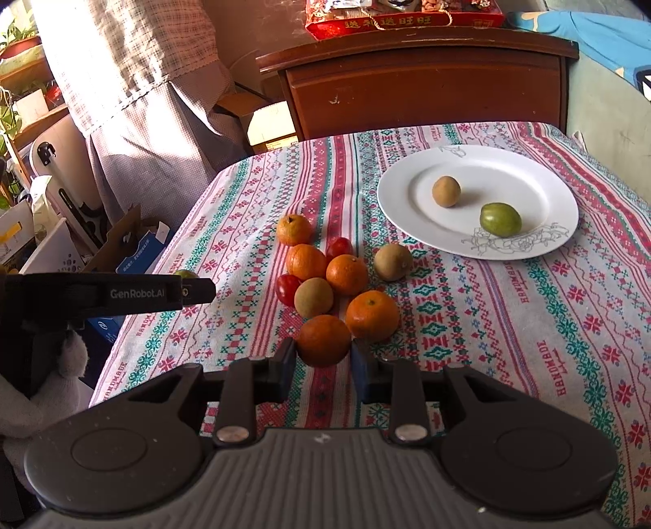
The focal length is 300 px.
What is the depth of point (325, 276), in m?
0.226
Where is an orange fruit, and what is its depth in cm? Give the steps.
Location: (324, 337)
Endpoints: (319, 315), (327, 367)
Apparent size = √((327 - 319)² + (367 - 315)²) = 53 px
Actual size ≈ 2.5 cm
Depth = focal length · actual size / apparent size = 300 · 2.5 / 53 = 14.2 cm
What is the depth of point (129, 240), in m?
0.551
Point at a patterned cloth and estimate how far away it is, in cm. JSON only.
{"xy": [559, 326], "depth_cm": 15.0}
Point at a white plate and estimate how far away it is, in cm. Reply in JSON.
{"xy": [487, 173], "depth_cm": 28.6}
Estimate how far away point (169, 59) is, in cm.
41.4
